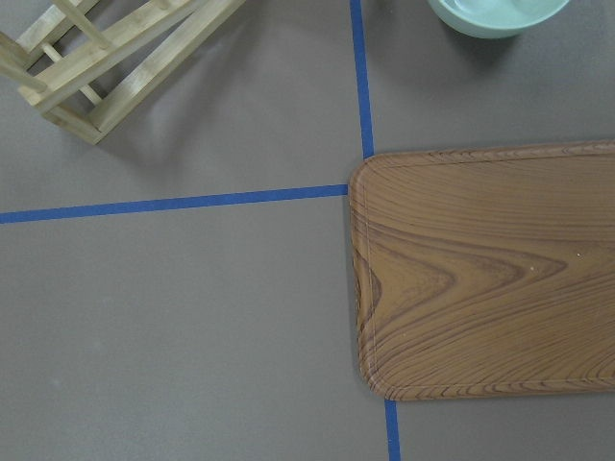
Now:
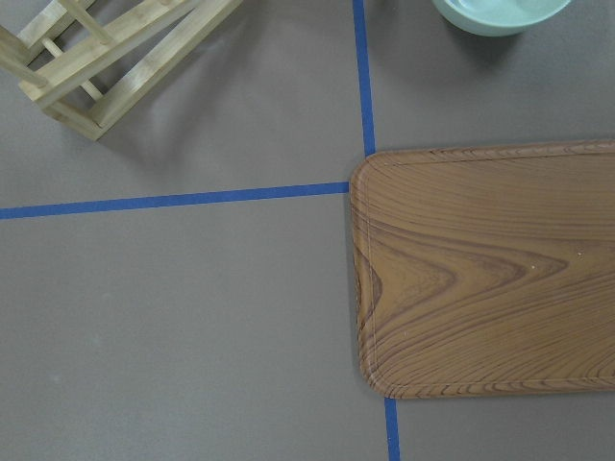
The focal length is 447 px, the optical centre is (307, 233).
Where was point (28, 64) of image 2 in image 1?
[27, 69]
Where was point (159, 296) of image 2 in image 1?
[159, 299]
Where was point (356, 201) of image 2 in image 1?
[355, 203]
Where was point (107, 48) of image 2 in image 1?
[106, 53]
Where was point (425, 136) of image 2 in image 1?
[423, 138]
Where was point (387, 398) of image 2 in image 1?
[387, 399]
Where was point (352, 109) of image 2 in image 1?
[350, 112]
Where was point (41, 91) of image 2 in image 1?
[41, 96]
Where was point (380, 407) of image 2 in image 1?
[380, 409]
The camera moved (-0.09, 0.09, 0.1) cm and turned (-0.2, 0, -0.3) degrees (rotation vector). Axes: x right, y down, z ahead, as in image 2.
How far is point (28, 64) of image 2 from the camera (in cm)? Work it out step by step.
Match in image 1: (27, 69)
Lens distortion: small
Without the rotation = (27, 69) rotated by (0.2, 0, 0.3) degrees = (28, 66)
Parallax in y = 66 - 64 = 2 px, too small to triangulate
Depth: about 43.3 cm
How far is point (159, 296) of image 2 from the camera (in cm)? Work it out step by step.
Match in image 1: (159, 299)
Lens distortion: small
Without the rotation = (159, 299) rotated by (0.2, 0, 0.3) degrees = (159, 297)
Parallax in y = 297 - 296 = 1 px, too small to triangulate
Depth: about 41.4 cm
